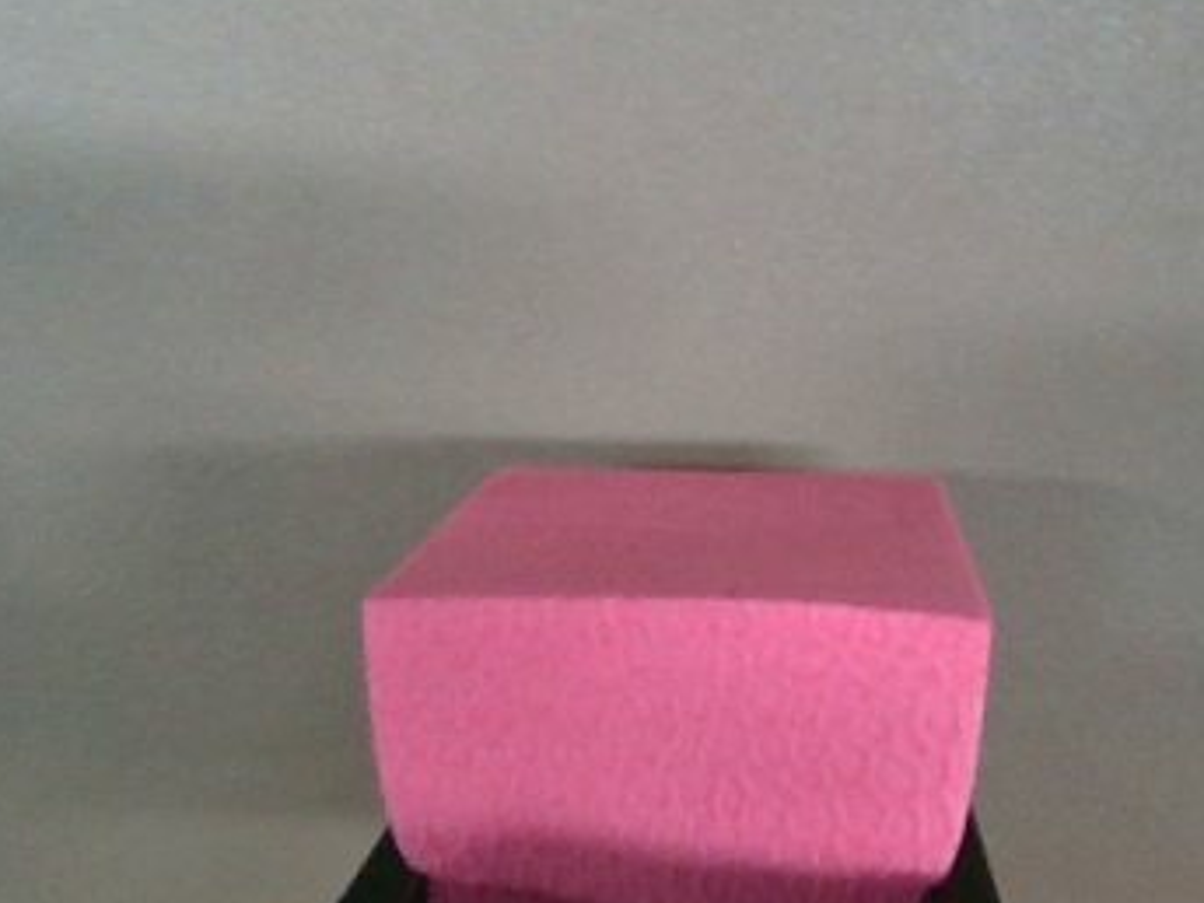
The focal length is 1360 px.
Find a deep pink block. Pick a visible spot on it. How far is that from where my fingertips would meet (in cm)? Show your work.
Where the fingertips would meet: pixel (688, 902), depth ≈ 16.4 cm
Deep pink block: pixel (680, 698), depth ≈ 12.9 cm
Forward = object depth − fingertip depth = 12.9 − 16.4 = -3.5 cm
Right of the fingertips ≈ 0.2 cm
Down from the fingertips ≈ -3.3 cm
Distance = √(forward² + right² + down²) = √((-3.5)² + 0.2² + (-3.3)²) = 4.8 cm
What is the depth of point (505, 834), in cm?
13.3
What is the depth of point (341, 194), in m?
0.209
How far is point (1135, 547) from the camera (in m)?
0.229
